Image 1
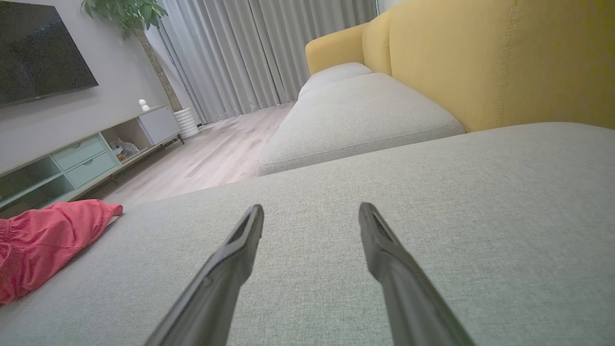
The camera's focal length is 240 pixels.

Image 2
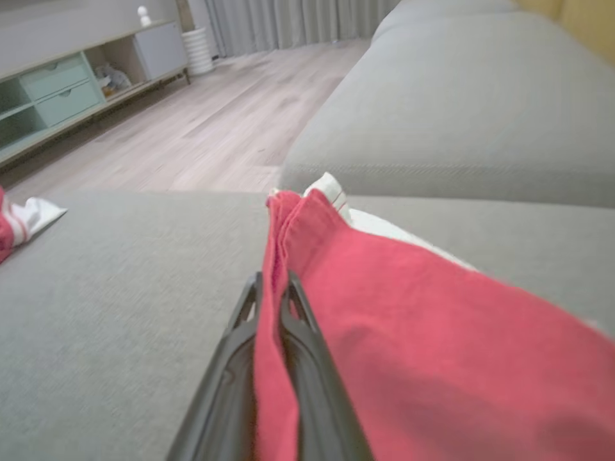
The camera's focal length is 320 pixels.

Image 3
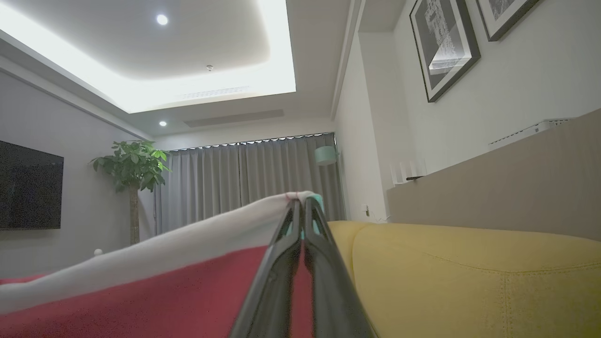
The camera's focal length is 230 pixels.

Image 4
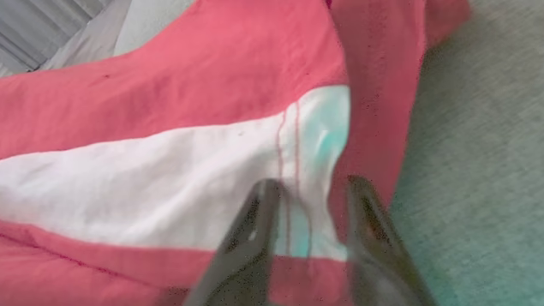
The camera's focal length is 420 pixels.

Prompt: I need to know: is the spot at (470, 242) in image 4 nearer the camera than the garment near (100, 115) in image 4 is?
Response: yes

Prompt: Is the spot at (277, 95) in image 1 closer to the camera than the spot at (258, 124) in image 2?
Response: no

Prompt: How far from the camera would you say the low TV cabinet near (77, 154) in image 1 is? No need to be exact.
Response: approx. 1.8 m

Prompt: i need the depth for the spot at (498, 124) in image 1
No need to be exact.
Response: approx. 0.5 m

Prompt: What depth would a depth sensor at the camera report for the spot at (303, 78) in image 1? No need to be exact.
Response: approx. 3.4 m

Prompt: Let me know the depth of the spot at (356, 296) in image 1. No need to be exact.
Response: approx. 0.2 m

